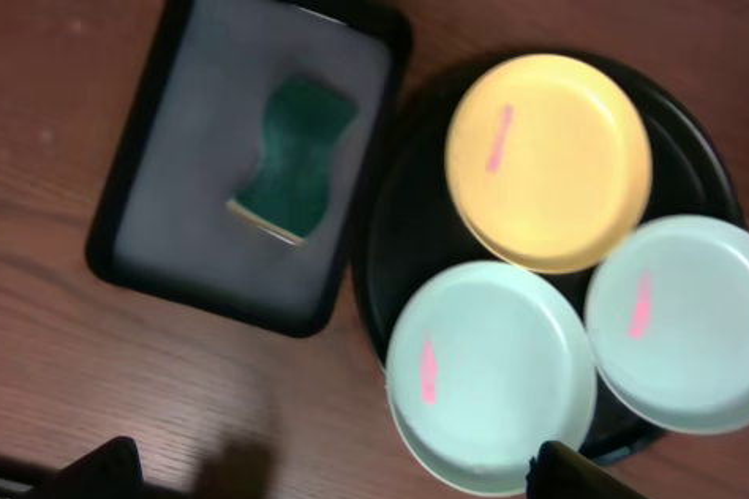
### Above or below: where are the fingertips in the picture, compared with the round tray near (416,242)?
Below.

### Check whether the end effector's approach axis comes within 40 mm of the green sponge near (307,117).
Yes.

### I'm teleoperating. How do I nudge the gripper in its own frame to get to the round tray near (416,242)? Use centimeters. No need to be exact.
Right by 7 cm, down by 9 cm, forward by 34 cm.

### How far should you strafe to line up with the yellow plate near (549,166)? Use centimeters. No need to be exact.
Right by 19 cm.

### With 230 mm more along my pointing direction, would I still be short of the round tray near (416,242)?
Yes.

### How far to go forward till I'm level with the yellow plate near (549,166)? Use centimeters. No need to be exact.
38 cm.

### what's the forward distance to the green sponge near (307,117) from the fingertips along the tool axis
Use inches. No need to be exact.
14 in.

